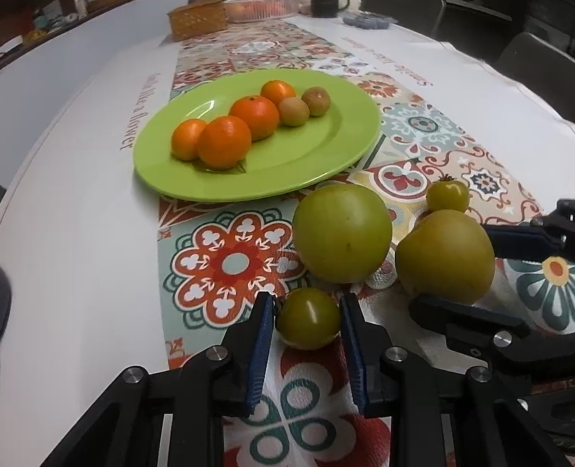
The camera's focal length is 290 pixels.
For this photo, is the tabletop near (78, 239) or pixel (355, 304) closer to the camera?
pixel (355, 304)
How far away does the small green fruit near (308, 318) sit from the point where this was shot?
approx. 10.6 cm
How far into the scene is pixel (278, 245), counting from the camera?
approx. 16.8 cm
What's the camera depth reading for pixel (148, 298)?
approx. 15.2 cm
what depth is pixel (329, 255) at
approx. 12.2 cm
